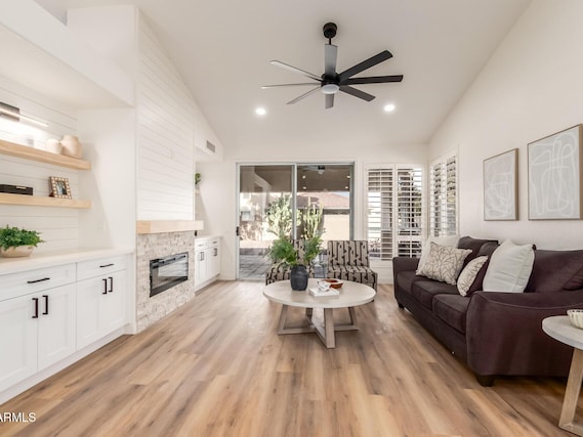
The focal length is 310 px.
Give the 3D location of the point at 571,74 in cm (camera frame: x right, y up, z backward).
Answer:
(236, 122, -260)

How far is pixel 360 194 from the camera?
5.90 metres

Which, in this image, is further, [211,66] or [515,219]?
[211,66]

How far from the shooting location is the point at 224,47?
12.8 feet

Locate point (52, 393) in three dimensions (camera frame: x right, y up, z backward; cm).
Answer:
(-168, -123, -216)

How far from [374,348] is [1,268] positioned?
296 centimetres

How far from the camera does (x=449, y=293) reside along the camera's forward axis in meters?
3.06

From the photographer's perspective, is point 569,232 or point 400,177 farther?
point 400,177

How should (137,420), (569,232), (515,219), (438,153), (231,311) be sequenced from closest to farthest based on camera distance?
(137,420) → (569,232) → (515,219) → (231,311) → (438,153)

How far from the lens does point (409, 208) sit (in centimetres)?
579

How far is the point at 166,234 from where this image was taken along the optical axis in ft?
13.0

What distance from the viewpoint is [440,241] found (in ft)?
13.9

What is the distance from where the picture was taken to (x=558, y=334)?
165 cm

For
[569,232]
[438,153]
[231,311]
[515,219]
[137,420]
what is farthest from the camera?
[438,153]

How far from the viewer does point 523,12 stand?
3.19m

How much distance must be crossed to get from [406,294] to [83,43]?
14.0ft

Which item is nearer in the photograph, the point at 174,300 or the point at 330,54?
the point at 330,54

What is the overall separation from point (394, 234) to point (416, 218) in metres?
0.51

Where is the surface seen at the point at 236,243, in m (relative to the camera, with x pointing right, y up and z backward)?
(-1.11, -0.49, -6.13)

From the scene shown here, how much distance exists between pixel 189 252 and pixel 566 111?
4635 mm

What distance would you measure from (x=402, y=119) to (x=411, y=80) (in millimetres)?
929

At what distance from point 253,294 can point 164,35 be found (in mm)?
3806

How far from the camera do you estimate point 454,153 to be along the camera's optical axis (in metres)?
4.73
